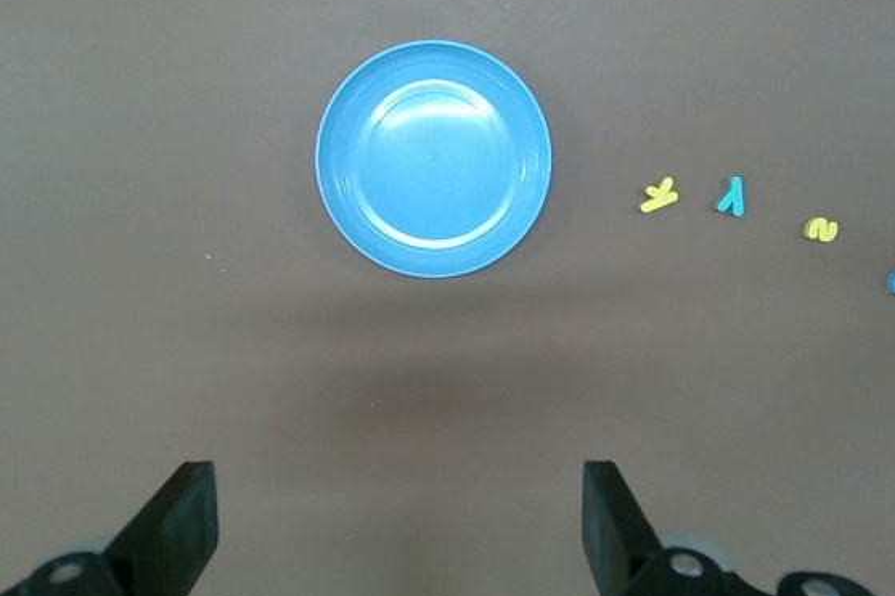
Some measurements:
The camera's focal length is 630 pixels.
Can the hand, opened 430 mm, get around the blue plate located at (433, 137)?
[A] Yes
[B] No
A

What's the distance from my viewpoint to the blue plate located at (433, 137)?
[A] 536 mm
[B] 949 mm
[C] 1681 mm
A

